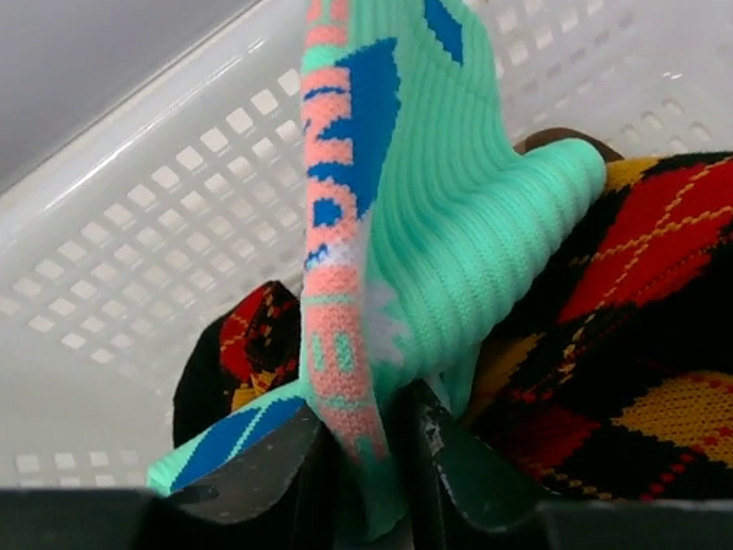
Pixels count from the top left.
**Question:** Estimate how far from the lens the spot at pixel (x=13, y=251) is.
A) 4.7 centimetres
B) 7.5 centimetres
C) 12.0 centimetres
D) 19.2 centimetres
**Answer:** D)

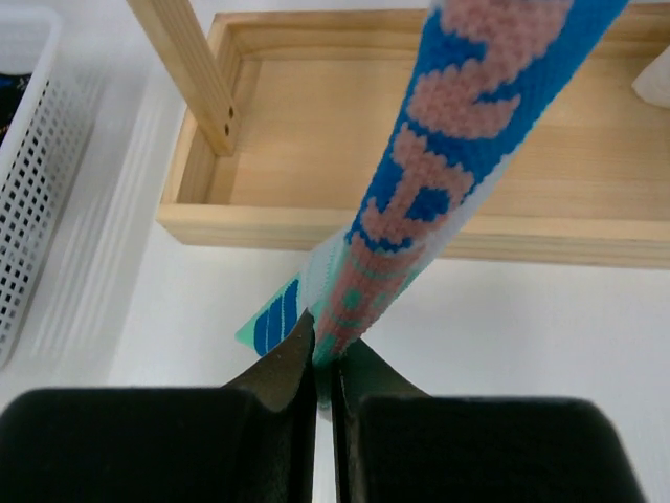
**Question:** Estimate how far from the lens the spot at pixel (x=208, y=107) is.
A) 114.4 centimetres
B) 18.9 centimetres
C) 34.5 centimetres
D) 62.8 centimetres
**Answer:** C)

